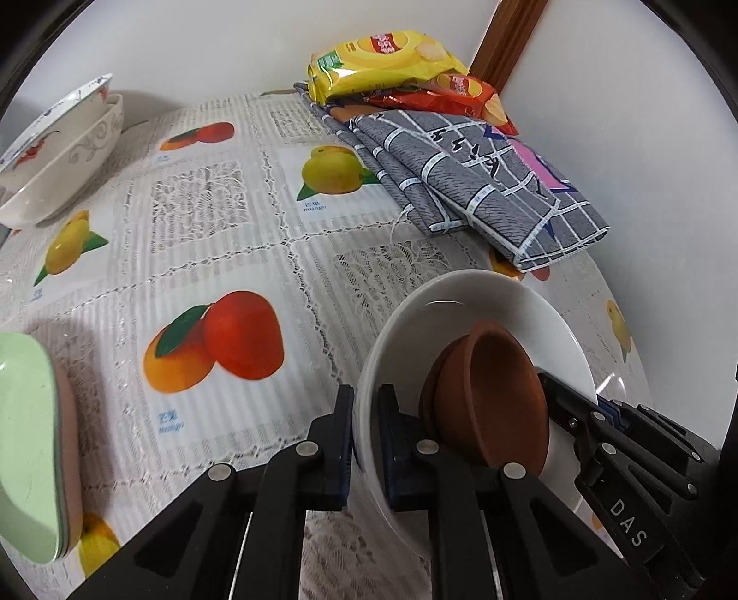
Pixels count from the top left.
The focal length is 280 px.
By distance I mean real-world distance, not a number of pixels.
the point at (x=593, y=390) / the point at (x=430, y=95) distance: 35.4cm
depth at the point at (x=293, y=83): 29.6cm
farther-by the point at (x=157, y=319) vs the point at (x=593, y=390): 3.1cm
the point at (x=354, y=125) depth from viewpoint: 22.0cm
